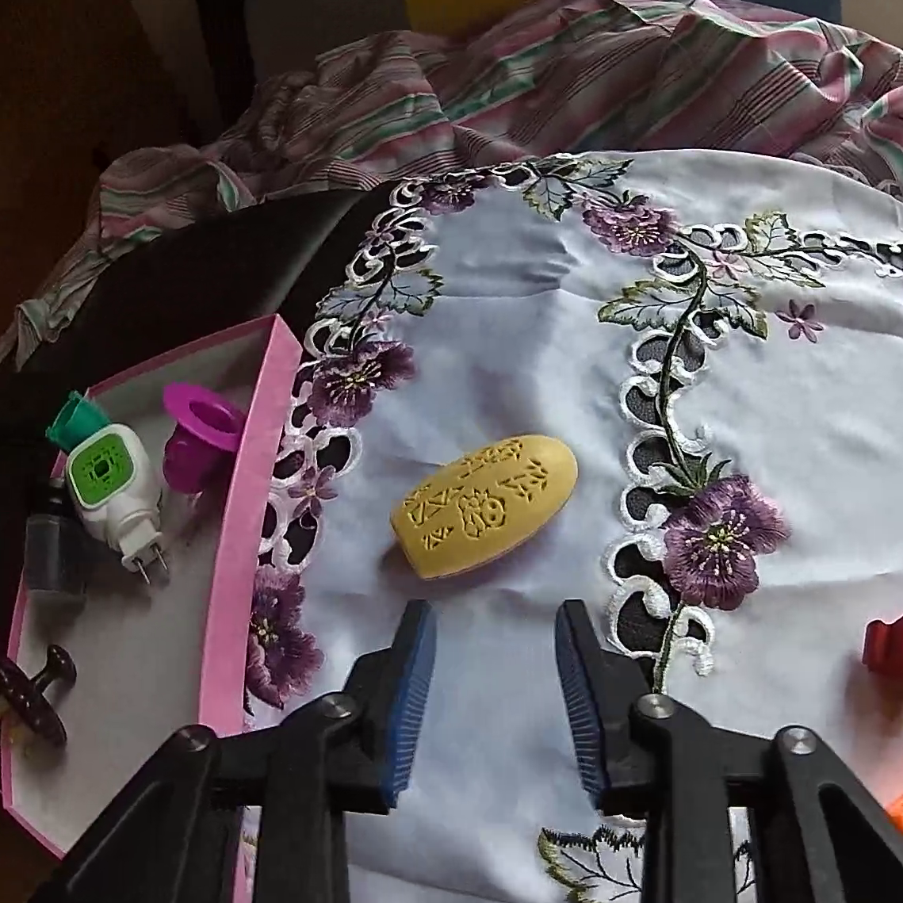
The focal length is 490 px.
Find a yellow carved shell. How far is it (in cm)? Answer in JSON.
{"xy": [486, 504], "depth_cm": 17.2}
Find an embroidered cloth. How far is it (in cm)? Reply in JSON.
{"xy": [862, 421], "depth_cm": 19.1}
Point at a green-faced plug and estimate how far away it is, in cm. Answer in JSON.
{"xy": [109, 496], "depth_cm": 18.7}
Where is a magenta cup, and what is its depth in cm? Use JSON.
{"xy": [200, 437], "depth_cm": 18.8}
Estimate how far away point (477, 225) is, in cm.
29.6
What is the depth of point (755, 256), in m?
0.250
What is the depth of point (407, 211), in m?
0.320
